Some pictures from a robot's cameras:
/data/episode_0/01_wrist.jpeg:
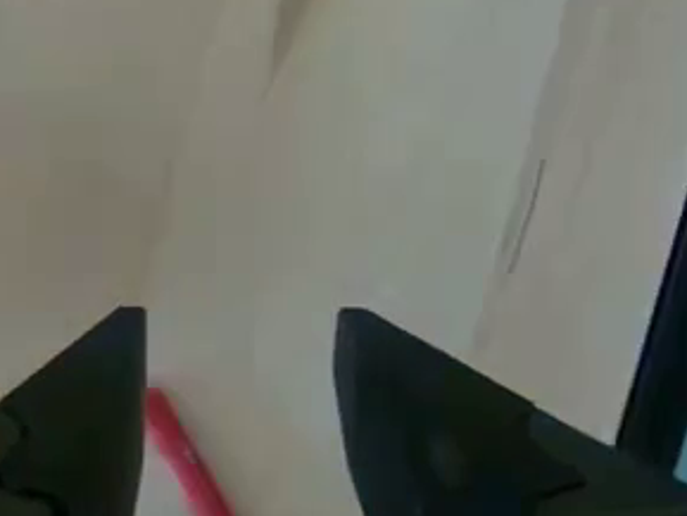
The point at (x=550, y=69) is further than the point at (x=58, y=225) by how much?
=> 4.5 centimeters
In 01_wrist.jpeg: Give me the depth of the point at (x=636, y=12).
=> 22.3 centimeters
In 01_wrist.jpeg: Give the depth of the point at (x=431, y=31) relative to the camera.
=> 20.0 centimeters
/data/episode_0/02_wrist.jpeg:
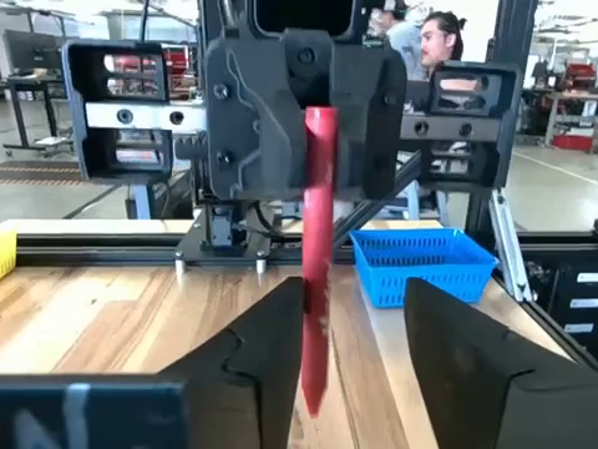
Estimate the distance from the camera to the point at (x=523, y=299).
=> 46.7 centimeters
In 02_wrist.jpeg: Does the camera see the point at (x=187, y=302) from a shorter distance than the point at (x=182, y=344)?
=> no
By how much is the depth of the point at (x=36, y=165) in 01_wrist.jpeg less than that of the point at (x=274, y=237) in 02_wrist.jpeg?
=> 42.1 centimeters
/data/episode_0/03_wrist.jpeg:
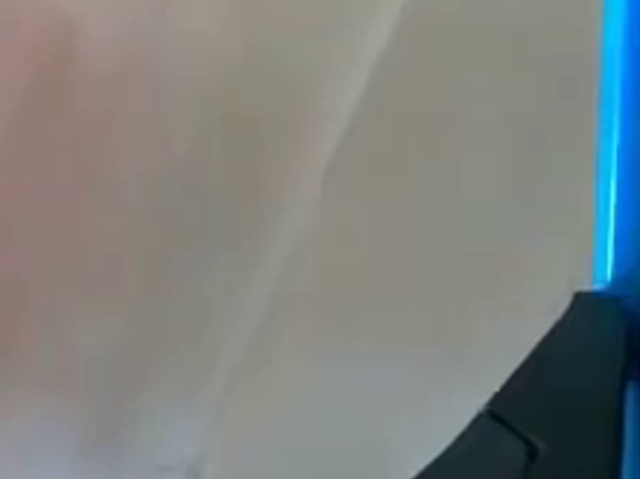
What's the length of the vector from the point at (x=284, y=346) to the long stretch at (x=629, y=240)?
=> 9.5 centimeters
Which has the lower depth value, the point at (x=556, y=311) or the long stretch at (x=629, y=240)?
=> the long stretch at (x=629, y=240)
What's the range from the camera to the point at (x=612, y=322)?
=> 9.1 centimeters
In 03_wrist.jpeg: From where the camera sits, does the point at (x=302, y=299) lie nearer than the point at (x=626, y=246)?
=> no
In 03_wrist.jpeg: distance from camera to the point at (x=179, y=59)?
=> 18.3 centimeters
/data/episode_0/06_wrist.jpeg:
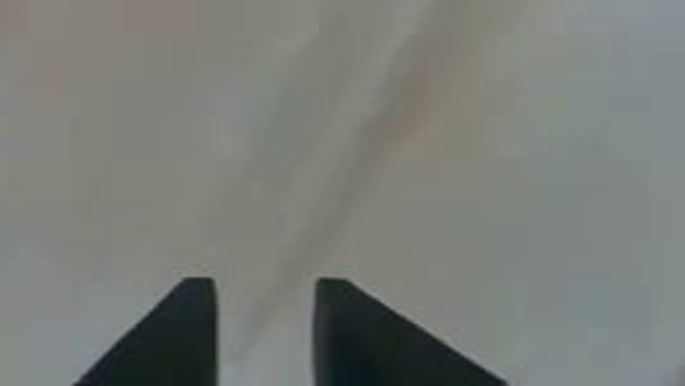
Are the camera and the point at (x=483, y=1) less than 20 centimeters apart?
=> yes
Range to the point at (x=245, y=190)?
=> 16.4 centimeters
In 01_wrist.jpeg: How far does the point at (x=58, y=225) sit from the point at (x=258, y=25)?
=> 6.7 centimeters
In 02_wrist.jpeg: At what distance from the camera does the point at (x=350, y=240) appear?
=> 57.3 centimeters
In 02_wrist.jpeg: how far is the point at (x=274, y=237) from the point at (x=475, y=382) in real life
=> 52.6 centimeters
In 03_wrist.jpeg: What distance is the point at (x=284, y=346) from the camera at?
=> 17.9 centimeters
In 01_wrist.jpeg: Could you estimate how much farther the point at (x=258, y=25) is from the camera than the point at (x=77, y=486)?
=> 12.2 centimeters
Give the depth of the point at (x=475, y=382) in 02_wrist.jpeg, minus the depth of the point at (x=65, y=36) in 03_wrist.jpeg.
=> -12.5 centimeters
